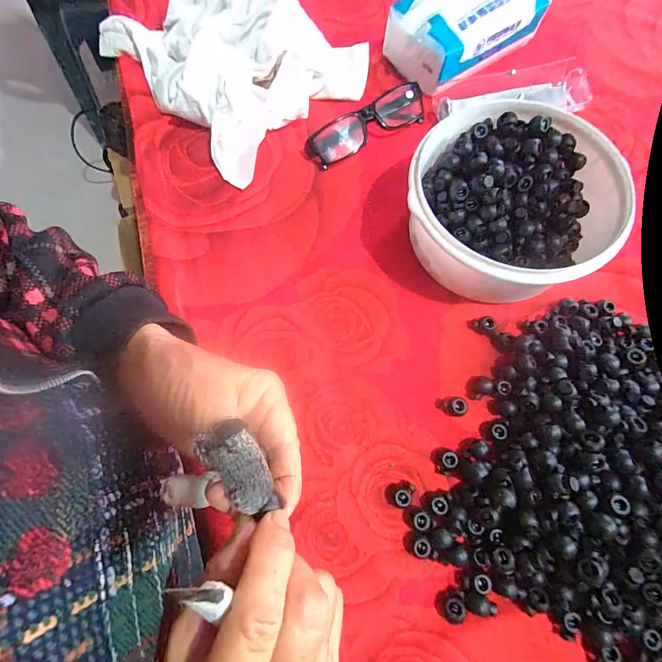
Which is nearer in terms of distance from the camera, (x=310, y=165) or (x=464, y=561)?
(x=464, y=561)

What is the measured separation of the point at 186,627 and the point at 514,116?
0.403 metres

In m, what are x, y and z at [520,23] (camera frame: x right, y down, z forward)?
(0.204, -0.331, 0.386)

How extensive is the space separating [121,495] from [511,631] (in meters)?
0.263

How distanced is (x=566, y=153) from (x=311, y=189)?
228mm

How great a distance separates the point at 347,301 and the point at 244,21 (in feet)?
1.055

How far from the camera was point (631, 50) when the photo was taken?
17.07 inches

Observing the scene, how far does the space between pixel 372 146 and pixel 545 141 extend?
0.163 m

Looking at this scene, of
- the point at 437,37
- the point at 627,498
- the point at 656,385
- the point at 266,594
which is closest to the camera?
the point at 266,594

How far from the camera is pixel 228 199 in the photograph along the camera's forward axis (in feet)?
1.173

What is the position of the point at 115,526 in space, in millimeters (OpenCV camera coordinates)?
(-113, 103, 189)

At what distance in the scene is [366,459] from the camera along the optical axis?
0.282 metres

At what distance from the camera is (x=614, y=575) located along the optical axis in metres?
0.225

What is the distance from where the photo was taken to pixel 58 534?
0.165 meters

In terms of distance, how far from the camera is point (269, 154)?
379 mm

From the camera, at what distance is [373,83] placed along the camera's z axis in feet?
1.377

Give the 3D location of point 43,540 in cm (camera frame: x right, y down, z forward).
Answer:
(-12.6, 9.2, 15.9)

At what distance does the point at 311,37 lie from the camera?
386 mm

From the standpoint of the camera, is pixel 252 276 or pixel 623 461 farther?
pixel 252 276

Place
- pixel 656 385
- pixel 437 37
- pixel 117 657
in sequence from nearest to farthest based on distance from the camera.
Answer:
pixel 117 657, pixel 656 385, pixel 437 37

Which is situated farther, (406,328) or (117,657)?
(406,328)

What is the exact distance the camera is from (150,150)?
0.371 metres

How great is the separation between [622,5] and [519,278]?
500 mm
